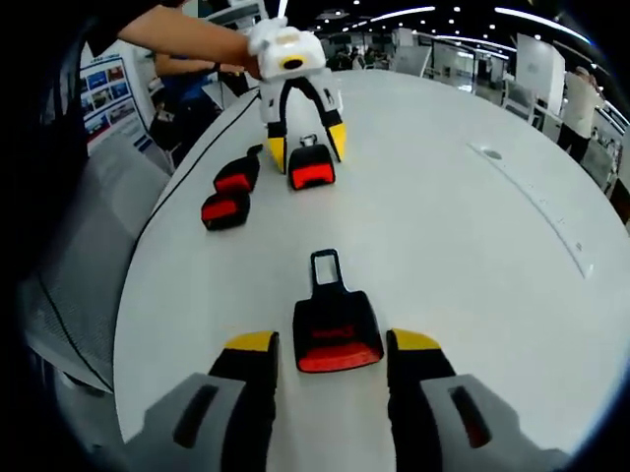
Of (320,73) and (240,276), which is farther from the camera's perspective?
(320,73)

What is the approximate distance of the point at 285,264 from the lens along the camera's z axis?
17.3 centimetres

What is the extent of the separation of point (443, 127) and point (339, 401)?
0.459m

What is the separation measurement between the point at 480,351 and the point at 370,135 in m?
0.333

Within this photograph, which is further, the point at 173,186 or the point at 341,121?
the point at 173,186

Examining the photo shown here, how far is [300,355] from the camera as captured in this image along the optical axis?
9.8cm

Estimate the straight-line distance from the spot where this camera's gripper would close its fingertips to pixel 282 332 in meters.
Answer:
0.035

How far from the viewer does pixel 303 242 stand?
0.186 m

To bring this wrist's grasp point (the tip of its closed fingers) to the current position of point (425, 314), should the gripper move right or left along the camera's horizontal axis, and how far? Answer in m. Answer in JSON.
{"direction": "right", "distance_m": 0.069}

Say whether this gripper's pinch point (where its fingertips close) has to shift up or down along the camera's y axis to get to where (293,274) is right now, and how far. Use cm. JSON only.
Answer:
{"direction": "up", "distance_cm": 3.4}

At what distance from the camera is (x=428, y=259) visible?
155mm

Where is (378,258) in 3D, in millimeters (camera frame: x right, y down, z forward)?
(45, 14, 163)

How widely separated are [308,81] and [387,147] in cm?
14.8

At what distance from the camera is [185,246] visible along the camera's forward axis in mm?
209

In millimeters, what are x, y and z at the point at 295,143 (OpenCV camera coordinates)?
(-47, -167, 326)

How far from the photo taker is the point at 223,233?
21.0 cm

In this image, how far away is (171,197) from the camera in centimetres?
30.0

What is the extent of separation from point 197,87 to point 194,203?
1.077m

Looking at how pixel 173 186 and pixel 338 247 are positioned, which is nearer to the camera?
pixel 338 247

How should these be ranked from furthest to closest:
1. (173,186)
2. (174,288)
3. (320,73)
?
(173,186)
(320,73)
(174,288)

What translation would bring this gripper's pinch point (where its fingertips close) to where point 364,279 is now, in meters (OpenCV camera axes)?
(0.027, -0.032, 0.028)

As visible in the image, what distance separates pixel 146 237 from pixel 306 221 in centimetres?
27.0

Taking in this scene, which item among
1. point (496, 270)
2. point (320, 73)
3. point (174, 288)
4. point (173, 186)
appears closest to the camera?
point (496, 270)

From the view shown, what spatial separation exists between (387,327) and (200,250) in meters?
0.199

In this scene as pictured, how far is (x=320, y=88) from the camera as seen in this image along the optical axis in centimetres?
20.6

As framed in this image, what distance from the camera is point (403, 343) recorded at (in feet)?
0.284

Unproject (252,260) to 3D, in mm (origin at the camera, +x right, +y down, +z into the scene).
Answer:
(-64, 18, 182)
